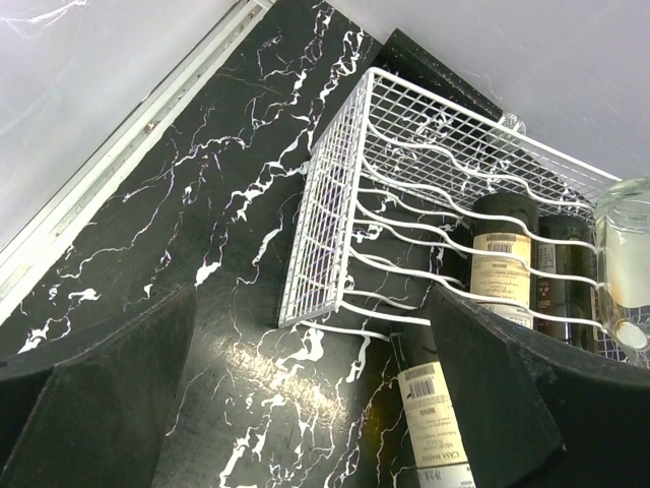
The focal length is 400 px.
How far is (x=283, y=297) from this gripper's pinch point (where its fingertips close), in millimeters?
248

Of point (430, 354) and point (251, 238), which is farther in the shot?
point (251, 238)

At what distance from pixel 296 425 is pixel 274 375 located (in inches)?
1.94

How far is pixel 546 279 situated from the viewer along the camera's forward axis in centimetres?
41.8

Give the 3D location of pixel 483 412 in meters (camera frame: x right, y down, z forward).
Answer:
(0.044, 0.043, 0.104)

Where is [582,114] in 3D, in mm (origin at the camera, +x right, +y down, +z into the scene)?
(356, -179, 529)

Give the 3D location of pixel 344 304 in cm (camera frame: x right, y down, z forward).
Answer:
(2.8, 5.9, 41.3)

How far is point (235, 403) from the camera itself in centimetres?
35.4

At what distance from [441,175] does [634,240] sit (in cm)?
22.4

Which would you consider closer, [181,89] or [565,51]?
[181,89]

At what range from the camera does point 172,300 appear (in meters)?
0.125

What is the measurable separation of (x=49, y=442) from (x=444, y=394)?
0.313 m

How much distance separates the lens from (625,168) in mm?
563

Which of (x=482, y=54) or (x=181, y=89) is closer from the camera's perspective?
(x=181, y=89)

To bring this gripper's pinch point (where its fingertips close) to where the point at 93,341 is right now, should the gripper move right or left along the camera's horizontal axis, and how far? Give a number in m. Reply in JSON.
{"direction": "left", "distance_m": 0.049}

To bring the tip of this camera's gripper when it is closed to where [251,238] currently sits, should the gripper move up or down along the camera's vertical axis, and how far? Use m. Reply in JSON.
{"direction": "up", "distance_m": 0.027}

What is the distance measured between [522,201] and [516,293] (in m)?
0.109

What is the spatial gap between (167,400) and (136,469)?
0.022 m

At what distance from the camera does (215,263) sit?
1.258 ft

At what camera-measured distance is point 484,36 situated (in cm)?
50.2

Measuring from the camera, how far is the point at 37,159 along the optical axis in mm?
329

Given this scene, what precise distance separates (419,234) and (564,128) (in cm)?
28.1

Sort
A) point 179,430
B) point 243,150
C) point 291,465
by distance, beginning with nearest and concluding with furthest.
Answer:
point 179,430, point 291,465, point 243,150

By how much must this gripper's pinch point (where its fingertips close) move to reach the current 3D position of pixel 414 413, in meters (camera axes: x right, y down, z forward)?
(0.084, 0.123, 0.187)

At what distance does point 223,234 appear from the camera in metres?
0.395

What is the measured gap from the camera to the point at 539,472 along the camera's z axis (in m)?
0.079

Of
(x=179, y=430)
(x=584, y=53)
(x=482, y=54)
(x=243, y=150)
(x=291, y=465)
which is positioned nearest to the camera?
(x=179, y=430)
